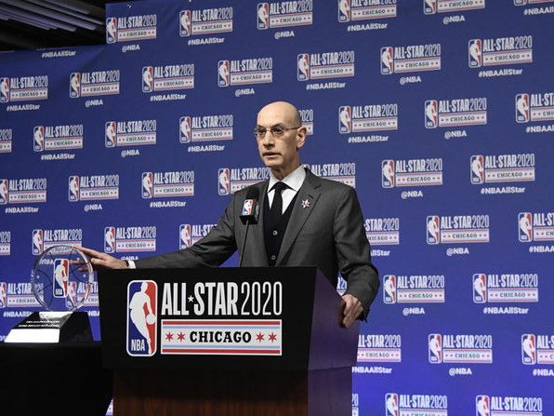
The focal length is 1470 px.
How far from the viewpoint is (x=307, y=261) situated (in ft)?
16.2

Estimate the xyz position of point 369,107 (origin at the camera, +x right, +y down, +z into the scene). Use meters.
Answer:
(0.67, -0.73, 10.63)

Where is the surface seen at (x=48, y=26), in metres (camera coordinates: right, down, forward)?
(-2.01, -1.59, 12.94)

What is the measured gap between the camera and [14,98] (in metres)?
12.2

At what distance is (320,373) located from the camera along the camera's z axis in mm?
3856

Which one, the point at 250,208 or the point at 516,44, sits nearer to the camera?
the point at 250,208

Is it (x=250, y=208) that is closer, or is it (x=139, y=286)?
(x=139, y=286)

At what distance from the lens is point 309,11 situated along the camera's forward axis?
11008mm

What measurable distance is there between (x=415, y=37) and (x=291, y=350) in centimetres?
723

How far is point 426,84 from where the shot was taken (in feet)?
34.3

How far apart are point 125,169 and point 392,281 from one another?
253cm

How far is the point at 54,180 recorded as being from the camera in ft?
38.9

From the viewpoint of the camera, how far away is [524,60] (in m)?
10.1

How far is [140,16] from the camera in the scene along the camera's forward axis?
11.7m

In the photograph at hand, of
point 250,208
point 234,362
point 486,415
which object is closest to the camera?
point 234,362

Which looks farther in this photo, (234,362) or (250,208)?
(250,208)

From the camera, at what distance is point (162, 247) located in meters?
11.3

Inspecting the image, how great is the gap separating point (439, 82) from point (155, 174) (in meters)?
2.40

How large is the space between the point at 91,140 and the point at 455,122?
3123 mm

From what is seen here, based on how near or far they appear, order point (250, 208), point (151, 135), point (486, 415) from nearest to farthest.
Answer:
point (250, 208) → point (486, 415) → point (151, 135)

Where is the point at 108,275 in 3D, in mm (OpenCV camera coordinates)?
(-447, 180, 3902)

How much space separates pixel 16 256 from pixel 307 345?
338 inches

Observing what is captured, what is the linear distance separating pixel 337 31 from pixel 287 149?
579 cm
